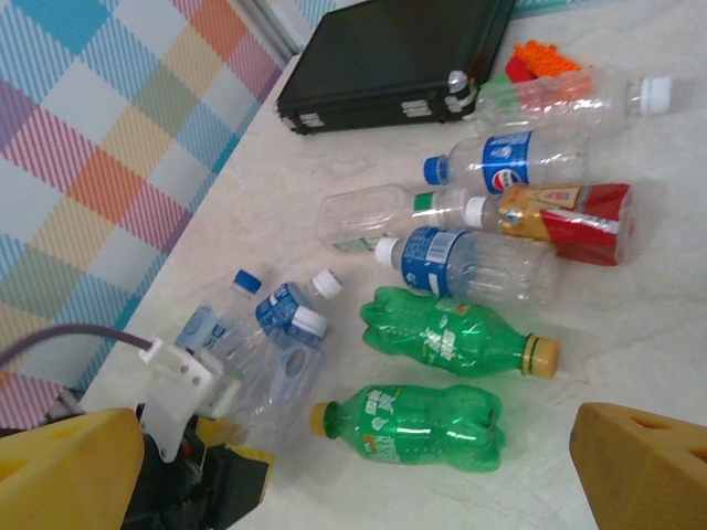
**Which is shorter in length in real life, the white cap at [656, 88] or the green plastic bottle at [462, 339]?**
The white cap.

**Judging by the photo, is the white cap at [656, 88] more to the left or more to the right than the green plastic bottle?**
Right.

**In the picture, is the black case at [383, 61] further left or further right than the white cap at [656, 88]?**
Left.

